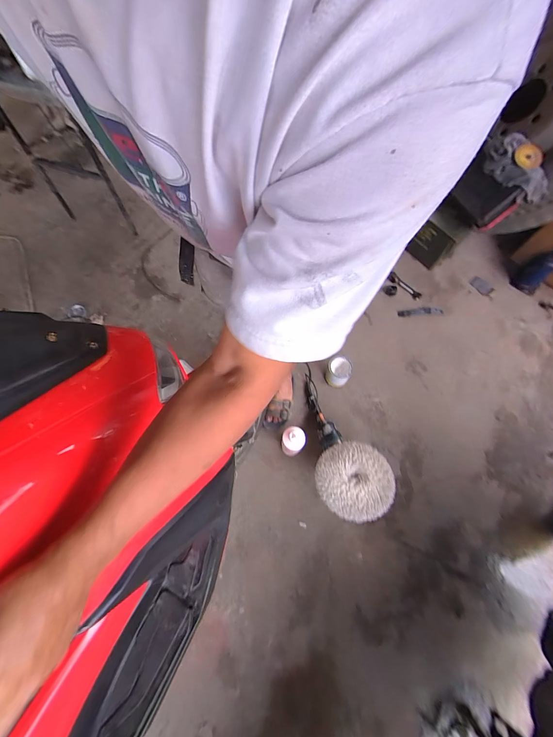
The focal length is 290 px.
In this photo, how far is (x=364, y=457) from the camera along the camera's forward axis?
3.329 feet

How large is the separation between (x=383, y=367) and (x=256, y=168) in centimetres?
134.5

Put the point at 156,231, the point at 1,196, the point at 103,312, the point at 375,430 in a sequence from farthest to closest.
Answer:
1. the point at 1,196
2. the point at 156,231
3. the point at 103,312
4. the point at 375,430

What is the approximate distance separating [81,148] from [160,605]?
7.729 feet

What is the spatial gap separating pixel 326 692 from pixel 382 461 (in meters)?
0.748

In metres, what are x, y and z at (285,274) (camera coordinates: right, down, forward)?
(0.006, -0.061, 0.190)

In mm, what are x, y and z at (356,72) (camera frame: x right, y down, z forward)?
(31, -116, 115)

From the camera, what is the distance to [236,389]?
0.281 meters

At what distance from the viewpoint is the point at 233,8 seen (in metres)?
0.123

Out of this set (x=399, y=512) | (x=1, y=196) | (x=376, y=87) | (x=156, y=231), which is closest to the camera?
(x=376, y=87)

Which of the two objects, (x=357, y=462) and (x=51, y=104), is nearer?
(x=357, y=462)

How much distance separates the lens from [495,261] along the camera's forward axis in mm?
1520

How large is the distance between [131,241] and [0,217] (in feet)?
2.680

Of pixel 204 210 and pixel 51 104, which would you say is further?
pixel 51 104

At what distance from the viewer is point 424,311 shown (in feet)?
4.578

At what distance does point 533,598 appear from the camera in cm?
104.3

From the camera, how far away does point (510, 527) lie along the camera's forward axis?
3.888ft

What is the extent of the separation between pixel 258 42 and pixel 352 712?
1.468m

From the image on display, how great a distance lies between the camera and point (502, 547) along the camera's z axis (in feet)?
3.823

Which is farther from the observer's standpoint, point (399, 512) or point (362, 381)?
point (362, 381)

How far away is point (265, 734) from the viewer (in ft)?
2.898

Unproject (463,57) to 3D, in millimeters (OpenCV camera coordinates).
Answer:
(69, -114, 107)

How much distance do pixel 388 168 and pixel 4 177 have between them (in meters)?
2.597
